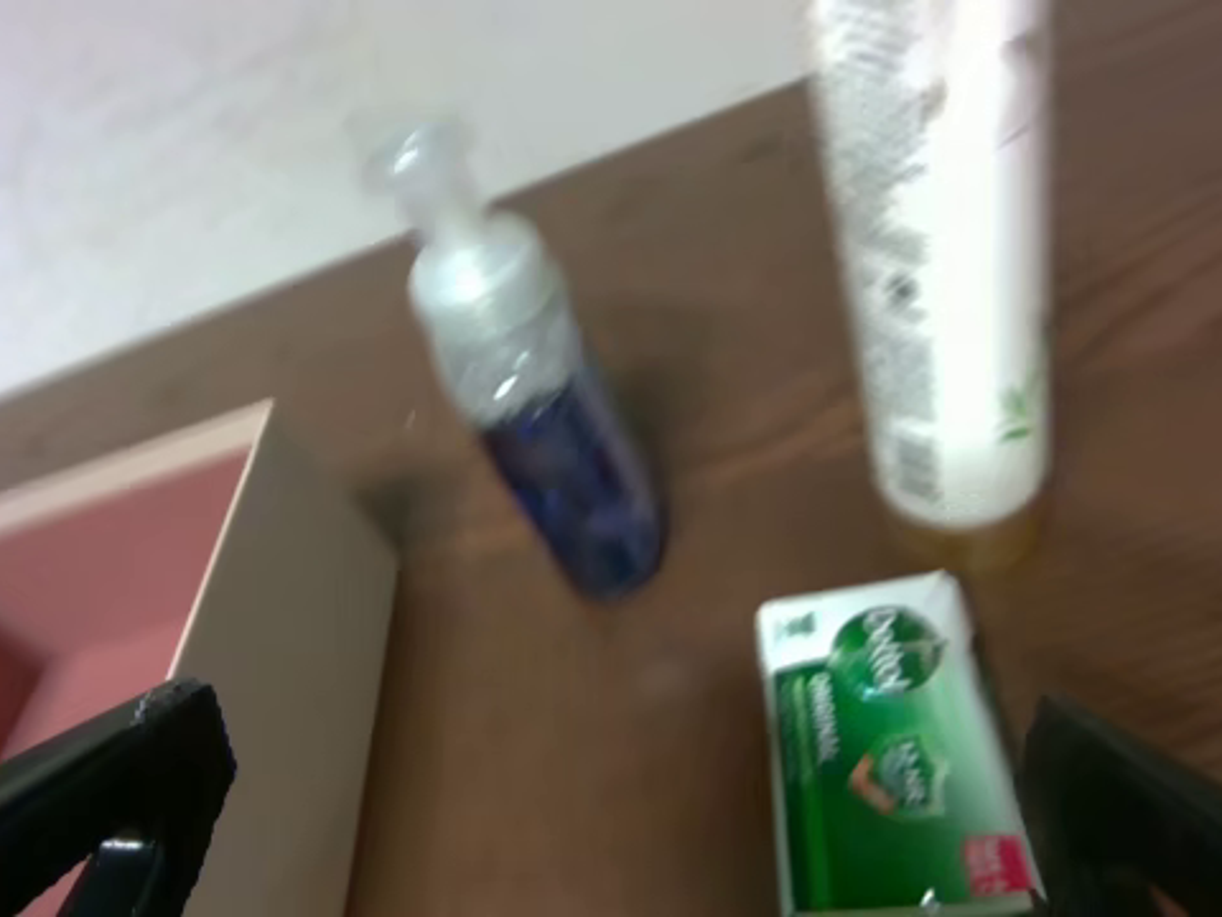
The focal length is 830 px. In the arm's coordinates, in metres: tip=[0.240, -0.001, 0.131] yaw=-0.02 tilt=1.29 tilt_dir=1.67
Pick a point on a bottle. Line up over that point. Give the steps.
Bottle: at (525, 385)
Going straight down, the gripper lands: below the picture
Gap right in the picture: about -0.044 m
Gap up in the picture: about 0.143 m
Picture right, in the arm's axes = (cos(yaw), sin(yaw)) = (cos(-0.02), sin(-0.02)) = (1.000, -0.020)
Picture up, in the arm's axes = (-sin(yaw), cos(yaw)) = (0.020, 1.000)
Move = gap right * picture right + gap up * picture up = -0.044 * (1.000, -0.020) + 0.143 * (0.020, 1.000) = (-0.041, 0.144) m
Goal = tip + move = (0.240, -0.001) + (-0.041, 0.144) = (0.199, 0.143) m
Distance to move = sqrt((-0.041)^2 + 0.144^2) = 0.150 m
Already lined up (within 0.02 m)? 0.150 >= 0.02, so no
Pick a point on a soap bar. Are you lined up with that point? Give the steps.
Soap bar: at (905, 841)
Going straight down, the gripper lands: below the picture
Gap right in the picture: about 0.024 m
Gap up in the picture: about 0.031 m
Picture right, in the arm's axes = (cos(yaw), sin(yaw)) = (cos(-0.02), sin(-0.02)) = (1.000, -0.020)
Picture up, in the arm's axes = (-sin(yaw), cos(yaw)) = (0.020, 1.000)
Move = gap right * picture right + gap up * picture up = 0.024 * (1.000, -0.020) + 0.031 * (0.020, 1.000) = (0.025, 0.031) m
Goal = tip + move = (0.240, -0.001) + (0.025, 0.031) = (0.265, 0.030) m
Distance to move = sqrt(0.025^2 + 0.031^2) = 0.040 m
Lined up (within 0.02 m)? 0.040 >= 0.02, so no
